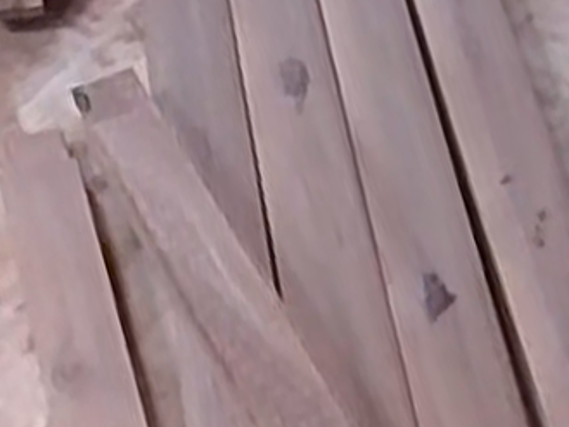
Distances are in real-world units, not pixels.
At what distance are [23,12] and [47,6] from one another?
0.01m

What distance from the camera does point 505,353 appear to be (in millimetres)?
548

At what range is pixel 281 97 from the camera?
2.129 ft

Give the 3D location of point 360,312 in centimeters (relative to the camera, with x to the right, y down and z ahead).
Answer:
(3.4, 4.4, 56.2)

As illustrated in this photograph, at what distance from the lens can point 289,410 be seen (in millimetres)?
509

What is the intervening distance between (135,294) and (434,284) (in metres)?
0.14

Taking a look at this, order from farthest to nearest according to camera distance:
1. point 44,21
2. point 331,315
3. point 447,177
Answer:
point 44,21 → point 447,177 → point 331,315

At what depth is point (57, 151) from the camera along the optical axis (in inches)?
25.88

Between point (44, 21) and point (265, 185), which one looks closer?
point (265, 185)

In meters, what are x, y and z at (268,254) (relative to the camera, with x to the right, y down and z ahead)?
(-0.007, 0.019, 0.577)

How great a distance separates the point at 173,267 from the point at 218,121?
0.340 ft

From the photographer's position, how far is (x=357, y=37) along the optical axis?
0.68 m

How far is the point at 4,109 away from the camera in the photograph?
2.274ft

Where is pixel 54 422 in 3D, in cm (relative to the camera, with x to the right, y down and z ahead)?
(-9.9, 9.0, 55.1)

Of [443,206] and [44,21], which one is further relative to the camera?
[44,21]

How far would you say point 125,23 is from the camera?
0.73 metres

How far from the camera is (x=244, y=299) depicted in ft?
1.81

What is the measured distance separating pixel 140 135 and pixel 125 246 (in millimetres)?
61

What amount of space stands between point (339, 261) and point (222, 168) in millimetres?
79

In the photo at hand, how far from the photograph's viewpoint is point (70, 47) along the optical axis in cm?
71.9

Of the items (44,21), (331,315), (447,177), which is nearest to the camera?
(331,315)

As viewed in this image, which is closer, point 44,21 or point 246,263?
point 246,263

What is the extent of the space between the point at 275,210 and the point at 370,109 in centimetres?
8.4
